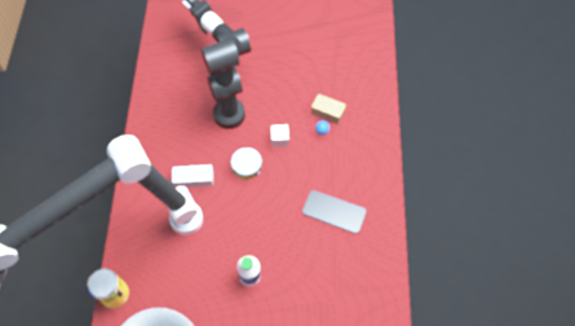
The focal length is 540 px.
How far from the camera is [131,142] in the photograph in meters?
1.065

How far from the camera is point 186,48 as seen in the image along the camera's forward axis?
5.644ft

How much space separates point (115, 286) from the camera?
125.0cm

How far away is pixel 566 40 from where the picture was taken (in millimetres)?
2637

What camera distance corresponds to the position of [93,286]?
124.8 cm

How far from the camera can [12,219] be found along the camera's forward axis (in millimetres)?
2188

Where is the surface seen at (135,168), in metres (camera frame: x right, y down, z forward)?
(-0.300, 0.011, 1.049)

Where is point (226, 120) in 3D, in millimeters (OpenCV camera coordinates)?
(-175, -119, 1556)

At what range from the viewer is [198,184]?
1479mm

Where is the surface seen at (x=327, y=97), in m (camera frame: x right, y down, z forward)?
(0.111, -0.185, 1.589)

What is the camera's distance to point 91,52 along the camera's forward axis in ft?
8.519

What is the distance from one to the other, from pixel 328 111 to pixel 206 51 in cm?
41.0

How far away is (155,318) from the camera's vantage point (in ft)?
4.303
